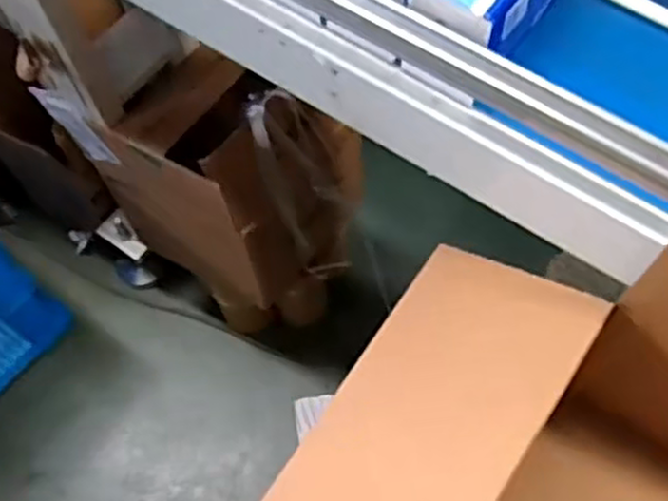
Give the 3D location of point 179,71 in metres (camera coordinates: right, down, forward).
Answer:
(-0.235, -0.274, 1.158)

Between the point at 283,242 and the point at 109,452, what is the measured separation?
55.5 cm

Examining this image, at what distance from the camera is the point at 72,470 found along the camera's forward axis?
4.335ft

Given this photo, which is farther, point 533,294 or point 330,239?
point 330,239

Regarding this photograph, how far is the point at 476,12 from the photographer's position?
45.3 cm

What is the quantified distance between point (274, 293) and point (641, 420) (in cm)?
61.9

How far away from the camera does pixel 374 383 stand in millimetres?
619

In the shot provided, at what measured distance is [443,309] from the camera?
2.066ft

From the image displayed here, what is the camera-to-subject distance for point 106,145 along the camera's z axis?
0.93 metres

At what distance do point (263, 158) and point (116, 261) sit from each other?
25.22 inches

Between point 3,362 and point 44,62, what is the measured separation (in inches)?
23.49

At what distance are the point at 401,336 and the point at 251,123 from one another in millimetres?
374

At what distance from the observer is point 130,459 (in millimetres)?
1313

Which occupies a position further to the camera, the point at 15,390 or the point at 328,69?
the point at 15,390

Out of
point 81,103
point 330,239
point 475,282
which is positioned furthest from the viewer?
point 330,239

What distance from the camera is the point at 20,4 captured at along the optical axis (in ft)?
2.79

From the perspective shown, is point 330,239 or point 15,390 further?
point 15,390

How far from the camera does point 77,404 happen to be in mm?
1350

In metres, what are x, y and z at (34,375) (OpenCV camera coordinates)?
(-0.529, 0.223, 1.366)

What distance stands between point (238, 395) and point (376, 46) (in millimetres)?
861

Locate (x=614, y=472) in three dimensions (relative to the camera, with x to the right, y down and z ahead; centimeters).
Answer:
(28.7, 22.6, 74.7)

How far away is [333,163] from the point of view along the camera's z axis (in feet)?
3.38

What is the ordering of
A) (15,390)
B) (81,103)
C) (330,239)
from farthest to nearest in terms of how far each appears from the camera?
(15,390)
(330,239)
(81,103)
